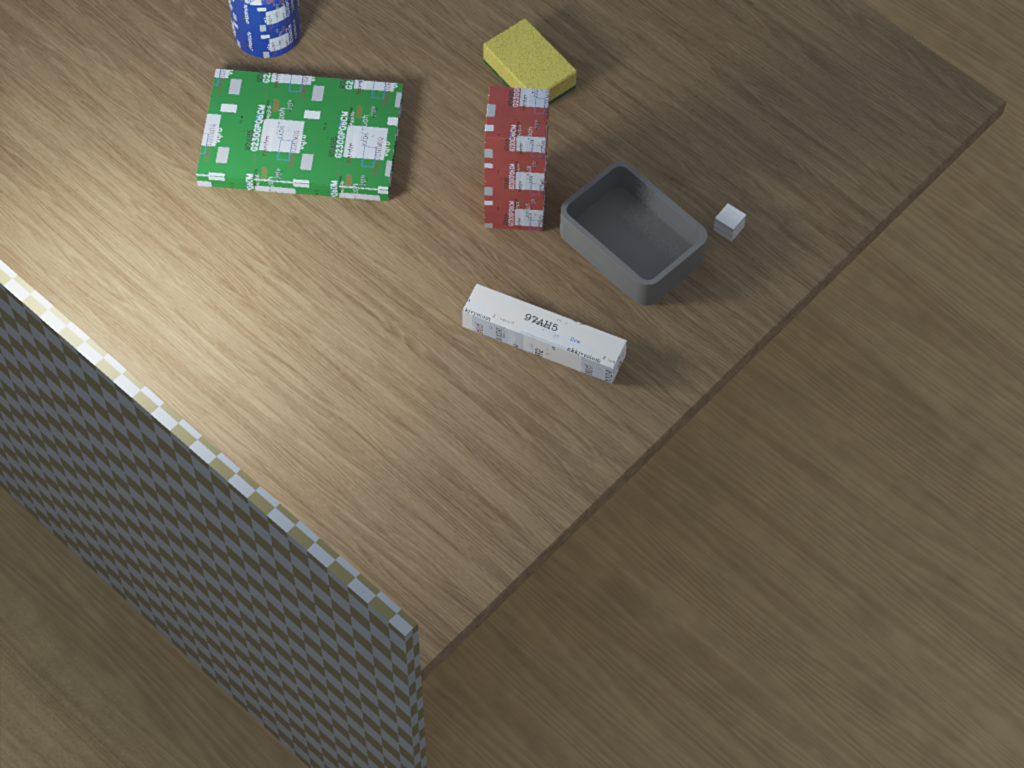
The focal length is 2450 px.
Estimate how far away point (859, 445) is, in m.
3.622
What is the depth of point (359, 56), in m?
3.205
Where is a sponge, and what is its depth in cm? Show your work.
Pixel: (529, 61)
Edge pixels: (499, 34), (560, 97)
Span in pixels = sqrt((560 - 499)**2 + (97 - 34)**2) = 88 px
True span ~ 11.7 cm
Distance from the camera = focal length * true span / span in pixels = 2450 * 11.7 / 88 = 325.7 cm
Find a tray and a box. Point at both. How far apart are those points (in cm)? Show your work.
Tray: at (633, 233), depth ~ 306.8 cm
Box: at (516, 157), depth ~ 293.5 cm
Gap across the image ~ 16.9 cm
Depth gap = 306.8 - 293.5 = 13.3 cm
Straight-line distance = sqrt(gap across the image**2 + depth gap**2) = sqrt(16.9**2 + 13.3**2) = 21.5 cm
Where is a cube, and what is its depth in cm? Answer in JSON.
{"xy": [729, 222], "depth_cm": 304.8}
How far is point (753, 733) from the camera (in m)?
3.396
